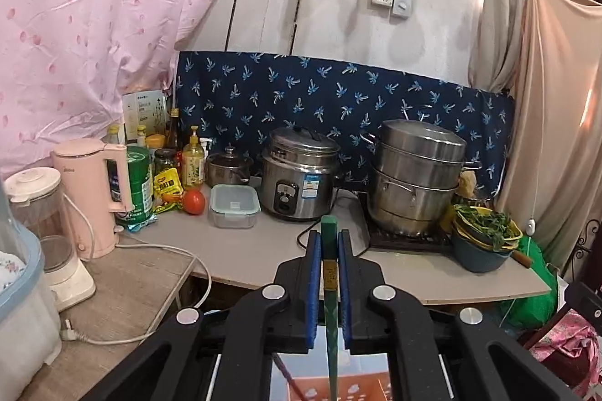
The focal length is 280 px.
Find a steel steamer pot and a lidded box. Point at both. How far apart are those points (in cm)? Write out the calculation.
Steel steamer pot: pixel (414, 179), depth ~ 75.5 cm
Lidded box: pixel (232, 207), depth ~ 76.5 cm
Difference in the image plane ~ 51.9 cm
Depth difference = 76.5 - 75.5 = 1.0 cm
Straight-line distance = sqrt(difference in the image plane**2 + depth difference**2) = sqrt(51.9**2 + 1.0**2) = 51.9 cm
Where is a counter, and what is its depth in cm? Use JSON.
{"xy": [255, 251], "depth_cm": 69.3}
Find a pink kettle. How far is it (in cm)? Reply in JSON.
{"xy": [93, 187], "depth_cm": 42.9}
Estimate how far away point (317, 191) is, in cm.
86.4
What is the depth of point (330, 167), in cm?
87.7
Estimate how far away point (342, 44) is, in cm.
110.1
